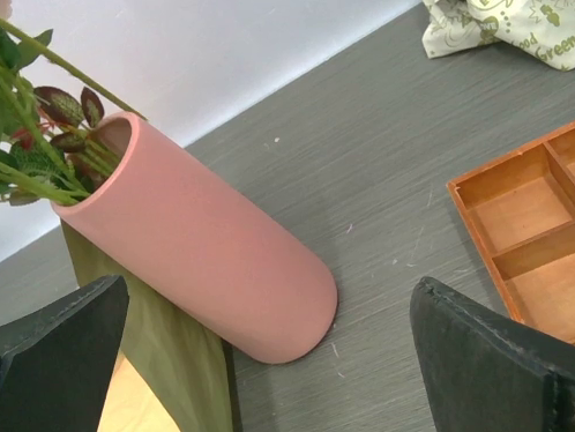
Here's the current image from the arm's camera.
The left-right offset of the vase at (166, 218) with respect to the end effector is 7.1 centimetres left.
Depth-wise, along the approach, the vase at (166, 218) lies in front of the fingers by 14.4 centimetres.
